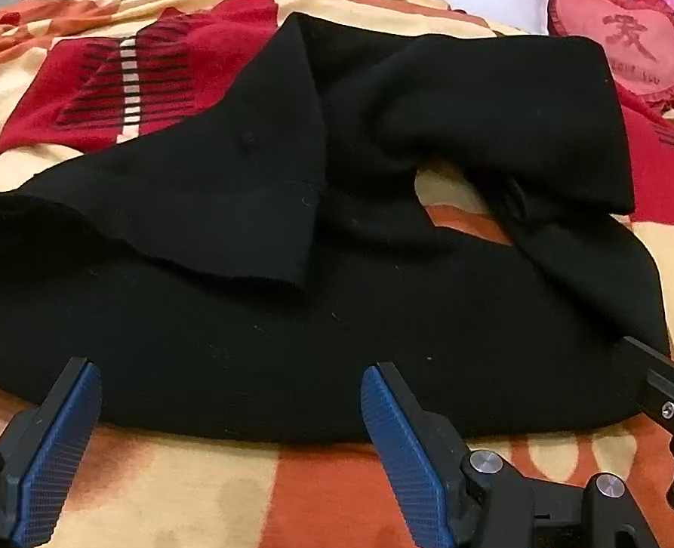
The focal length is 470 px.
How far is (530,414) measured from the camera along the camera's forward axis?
0.19 m

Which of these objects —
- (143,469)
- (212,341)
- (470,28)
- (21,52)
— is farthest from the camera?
(470,28)

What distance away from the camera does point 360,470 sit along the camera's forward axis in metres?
0.17

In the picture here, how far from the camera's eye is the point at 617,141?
271 mm

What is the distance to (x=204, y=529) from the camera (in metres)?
0.14

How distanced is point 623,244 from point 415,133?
6.58 inches

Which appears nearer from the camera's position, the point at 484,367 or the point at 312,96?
the point at 484,367

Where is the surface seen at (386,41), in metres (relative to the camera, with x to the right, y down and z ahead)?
(0.041, -0.159, 0.296)

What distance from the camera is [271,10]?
0.38 m

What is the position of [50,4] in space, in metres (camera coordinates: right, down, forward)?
(-0.351, -0.355, 0.442)

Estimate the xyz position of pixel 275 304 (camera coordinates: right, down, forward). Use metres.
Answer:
(-0.026, 0.013, 0.201)

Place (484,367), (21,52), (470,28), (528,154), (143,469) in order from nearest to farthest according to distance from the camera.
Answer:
(143,469) → (484,367) → (528,154) → (21,52) → (470,28)

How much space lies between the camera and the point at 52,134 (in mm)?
277

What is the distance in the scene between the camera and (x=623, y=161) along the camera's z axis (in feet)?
0.89

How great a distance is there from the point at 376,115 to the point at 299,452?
0.627 feet

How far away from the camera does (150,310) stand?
0.18m

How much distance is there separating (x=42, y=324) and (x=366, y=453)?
14.4 centimetres

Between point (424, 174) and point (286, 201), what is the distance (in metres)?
0.13

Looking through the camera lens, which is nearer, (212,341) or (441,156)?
(212,341)

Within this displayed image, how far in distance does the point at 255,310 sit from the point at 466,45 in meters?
0.23

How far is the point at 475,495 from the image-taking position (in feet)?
0.25

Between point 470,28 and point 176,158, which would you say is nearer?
point 176,158

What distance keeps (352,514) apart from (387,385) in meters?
0.08
